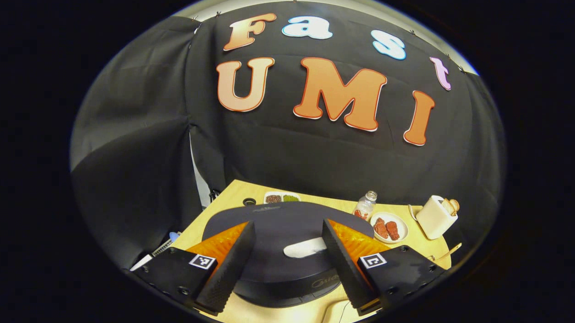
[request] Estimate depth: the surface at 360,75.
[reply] The distance between the lens and the surface at 360,75 is 0.419 m.
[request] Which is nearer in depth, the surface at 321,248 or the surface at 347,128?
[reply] Between the surface at 321,248 and the surface at 347,128, the lens is nearest to the surface at 321,248.
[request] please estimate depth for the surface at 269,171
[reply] The surface at 269,171 is at a depth of 0.701 m.
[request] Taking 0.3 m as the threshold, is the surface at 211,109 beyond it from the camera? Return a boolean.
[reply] True
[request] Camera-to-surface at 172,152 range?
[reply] The camera is separated from the surface at 172,152 by 0.622 m.
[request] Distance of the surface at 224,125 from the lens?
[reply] From the lens, the surface at 224,125 is about 0.675 m away.
